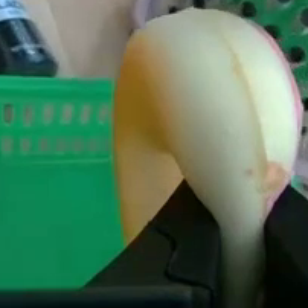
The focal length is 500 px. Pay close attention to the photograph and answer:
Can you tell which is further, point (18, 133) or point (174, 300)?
point (18, 133)

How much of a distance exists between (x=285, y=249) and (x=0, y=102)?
0.132 metres

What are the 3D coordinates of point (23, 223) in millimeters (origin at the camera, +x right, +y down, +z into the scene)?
(-52, 28, 210)

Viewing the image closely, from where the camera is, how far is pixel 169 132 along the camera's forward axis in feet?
0.291

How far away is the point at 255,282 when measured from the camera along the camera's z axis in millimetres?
81

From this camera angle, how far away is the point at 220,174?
82mm

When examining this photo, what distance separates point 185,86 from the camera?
0.087 m

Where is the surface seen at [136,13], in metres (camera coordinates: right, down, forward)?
(-0.008, -0.069, 0.237)

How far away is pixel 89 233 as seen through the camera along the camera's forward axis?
0.215m

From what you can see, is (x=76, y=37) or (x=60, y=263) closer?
(x=60, y=263)

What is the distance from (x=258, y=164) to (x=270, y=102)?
0.012m

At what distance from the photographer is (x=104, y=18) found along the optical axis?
25.5cm

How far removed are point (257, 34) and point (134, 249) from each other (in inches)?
1.94

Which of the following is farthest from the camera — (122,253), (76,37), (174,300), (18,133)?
(76,37)

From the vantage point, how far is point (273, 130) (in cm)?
8.4

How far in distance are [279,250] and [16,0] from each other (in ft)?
0.599

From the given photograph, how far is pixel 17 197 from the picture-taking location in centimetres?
21.3
